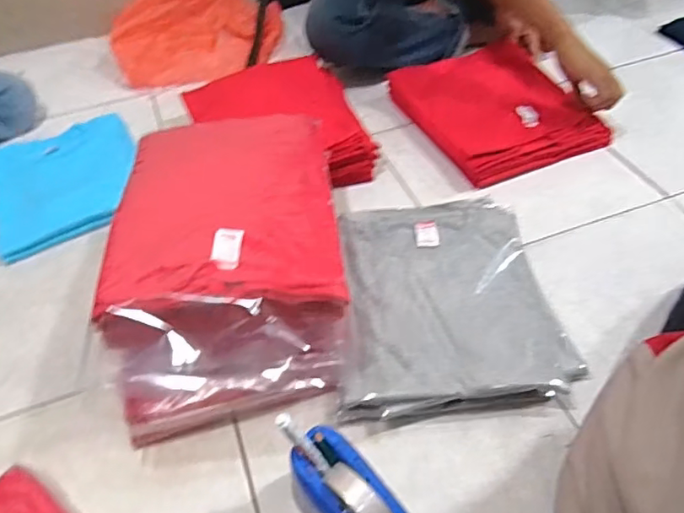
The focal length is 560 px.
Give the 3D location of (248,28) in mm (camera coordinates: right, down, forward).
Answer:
(-234, -570, 1395)

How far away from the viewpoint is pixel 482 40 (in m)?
1.291

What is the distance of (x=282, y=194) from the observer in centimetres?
73.6

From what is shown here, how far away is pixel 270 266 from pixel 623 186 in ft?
2.247

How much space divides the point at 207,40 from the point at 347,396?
1020mm

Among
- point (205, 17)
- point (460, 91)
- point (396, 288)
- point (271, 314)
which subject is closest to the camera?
point (271, 314)

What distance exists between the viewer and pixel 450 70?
1.166m

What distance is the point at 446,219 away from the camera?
865 millimetres

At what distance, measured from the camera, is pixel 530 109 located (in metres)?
1.039

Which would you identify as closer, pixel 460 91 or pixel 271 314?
pixel 271 314

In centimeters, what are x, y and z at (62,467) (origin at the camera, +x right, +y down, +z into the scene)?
(-34.2, 25.9, 68.2)

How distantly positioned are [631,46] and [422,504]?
48.93 inches

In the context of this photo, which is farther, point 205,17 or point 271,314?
point 205,17

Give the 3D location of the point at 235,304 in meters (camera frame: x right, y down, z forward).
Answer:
(-0.110, 0.049, 0.576)

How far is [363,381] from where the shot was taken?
0.720 m

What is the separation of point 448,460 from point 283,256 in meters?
0.320

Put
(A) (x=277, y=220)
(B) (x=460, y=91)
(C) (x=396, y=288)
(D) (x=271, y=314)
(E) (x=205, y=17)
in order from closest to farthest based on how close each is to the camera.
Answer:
(D) (x=271, y=314) < (A) (x=277, y=220) < (C) (x=396, y=288) < (B) (x=460, y=91) < (E) (x=205, y=17)

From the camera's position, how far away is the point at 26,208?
1.013m

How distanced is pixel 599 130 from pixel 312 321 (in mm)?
739

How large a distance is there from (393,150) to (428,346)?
19.46 inches

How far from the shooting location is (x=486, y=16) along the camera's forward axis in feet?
4.200

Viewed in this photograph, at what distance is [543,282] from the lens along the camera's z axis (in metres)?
0.869

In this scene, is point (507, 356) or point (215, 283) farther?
point (507, 356)
